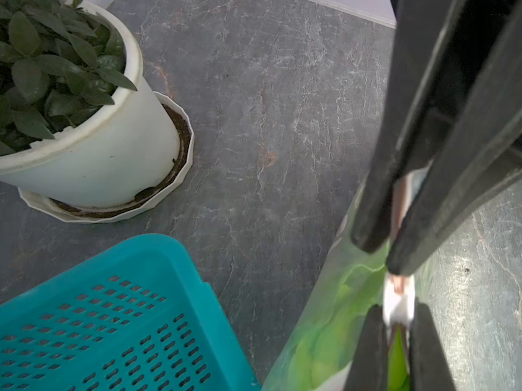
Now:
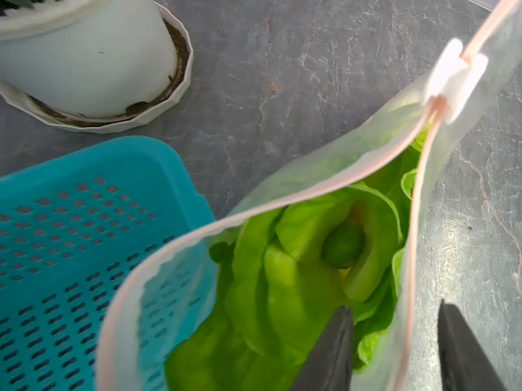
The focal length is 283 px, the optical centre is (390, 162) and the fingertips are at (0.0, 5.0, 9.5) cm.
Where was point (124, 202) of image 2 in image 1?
[136, 292]
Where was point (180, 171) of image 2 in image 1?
[186, 263]
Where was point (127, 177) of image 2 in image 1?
[138, 271]
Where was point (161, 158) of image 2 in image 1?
[169, 253]
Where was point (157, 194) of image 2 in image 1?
[166, 280]
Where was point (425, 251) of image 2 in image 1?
[425, 299]
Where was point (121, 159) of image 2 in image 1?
[134, 258]
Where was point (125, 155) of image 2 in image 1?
[137, 254]
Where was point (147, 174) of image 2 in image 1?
[156, 267]
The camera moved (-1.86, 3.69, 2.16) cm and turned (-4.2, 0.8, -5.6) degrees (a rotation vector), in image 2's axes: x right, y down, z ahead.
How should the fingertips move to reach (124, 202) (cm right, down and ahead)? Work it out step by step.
In image 1: (136, 292)
Lens distortion: small, but non-square pixels can throw off triangulation
Estimated depth ≈ 24.0 cm
Right of the camera ≈ -22.6 cm
Down from the camera ≈ 3.2 cm
From the fingertips = (right, down, depth) − fingertips = (-22.6, 3.2, 24.0) − (0.0, 5.0, 9.5) = (-22.6, -1.8, 14.5) cm
Between the fingers? no
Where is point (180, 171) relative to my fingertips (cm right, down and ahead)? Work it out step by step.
In image 1: (186, 263)
Lens distortion: small, but non-square pixels can throw off triangulation
Estimated depth ≈ 21.4 cm
Right of the camera = (x − centre x) × depth / focal length = (180 − 390) × 21.4 / 283 = -15.9 cm
Down from the camera = (y − centre y) × depth / focal length = (171 − 162) × 21.4 / 283 = 0.7 cm
From the fingertips = (right, down, depth) − fingertips = (-15.9, 0.7, 21.4) − (0.0, 5.0, 9.5) = (-15.9, -4.3, 11.9) cm
Between the fingers? no
